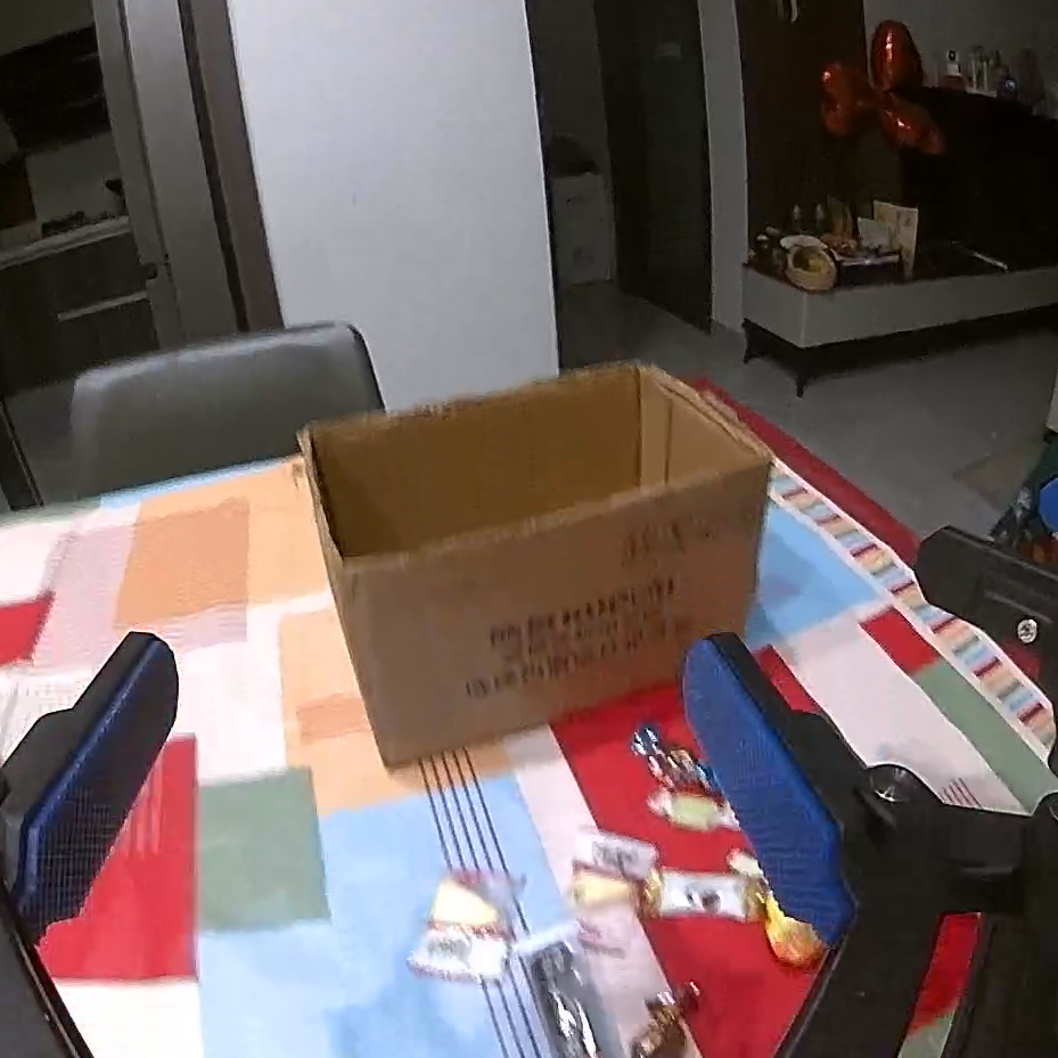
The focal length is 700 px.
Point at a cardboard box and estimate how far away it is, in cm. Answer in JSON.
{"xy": [530, 551], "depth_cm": 31.6}
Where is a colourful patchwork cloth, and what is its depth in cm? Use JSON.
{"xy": [232, 973], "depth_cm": 26.2}
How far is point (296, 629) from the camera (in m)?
0.493
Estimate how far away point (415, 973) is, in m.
0.260
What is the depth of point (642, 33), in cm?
271.1
